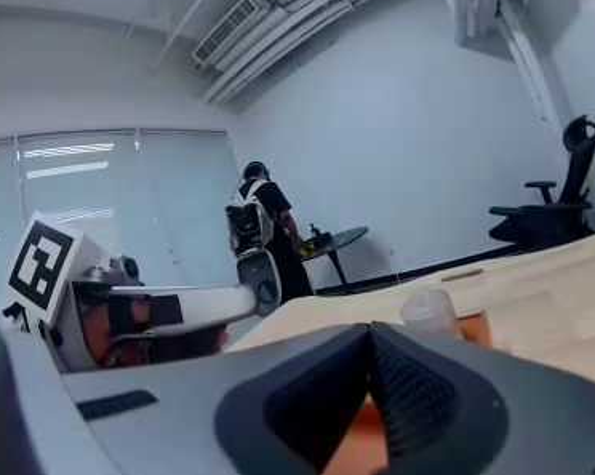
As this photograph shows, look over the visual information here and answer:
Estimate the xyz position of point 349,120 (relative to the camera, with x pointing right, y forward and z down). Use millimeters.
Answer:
(464, 2134, -1131)

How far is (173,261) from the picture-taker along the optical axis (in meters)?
2.216

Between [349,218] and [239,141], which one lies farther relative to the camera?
[239,141]

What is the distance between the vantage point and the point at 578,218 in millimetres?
679

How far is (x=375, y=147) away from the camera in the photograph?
2061mm

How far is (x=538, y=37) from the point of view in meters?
0.745

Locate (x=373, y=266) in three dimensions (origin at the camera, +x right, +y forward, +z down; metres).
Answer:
(0.775, 2.438, 0.314)

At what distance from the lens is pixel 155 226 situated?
85.32 inches

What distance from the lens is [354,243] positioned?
248.8 cm

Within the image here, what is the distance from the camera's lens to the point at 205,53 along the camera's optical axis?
2.035 metres

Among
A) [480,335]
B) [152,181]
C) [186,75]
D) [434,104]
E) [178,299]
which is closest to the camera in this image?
[178,299]

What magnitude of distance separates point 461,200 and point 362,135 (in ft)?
3.657

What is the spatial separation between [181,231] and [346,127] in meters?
1.862

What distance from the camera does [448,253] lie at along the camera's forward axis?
194.5 centimetres

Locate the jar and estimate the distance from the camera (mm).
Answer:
(429, 307), 257 mm

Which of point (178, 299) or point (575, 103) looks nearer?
point (178, 299)

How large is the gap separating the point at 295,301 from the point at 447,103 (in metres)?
1.935

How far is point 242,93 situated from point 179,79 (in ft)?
2.551
